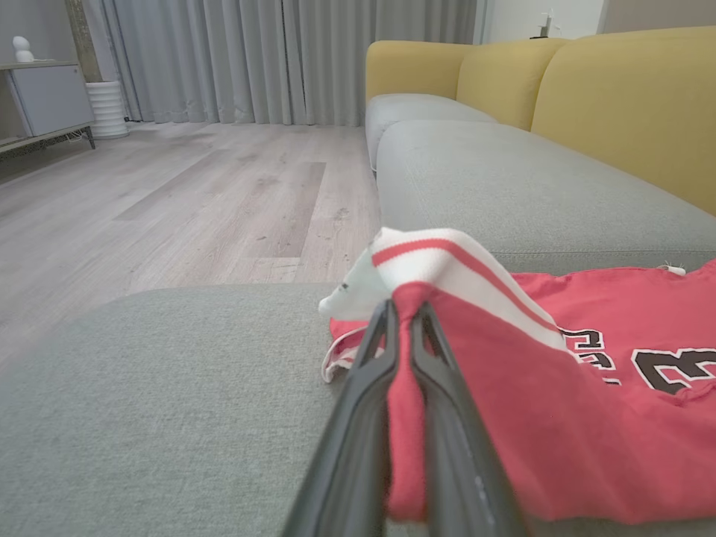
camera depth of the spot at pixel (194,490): 6.7 inches.
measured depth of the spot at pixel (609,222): 20.0 inches.
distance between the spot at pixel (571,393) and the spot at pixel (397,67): 107.2 inches.
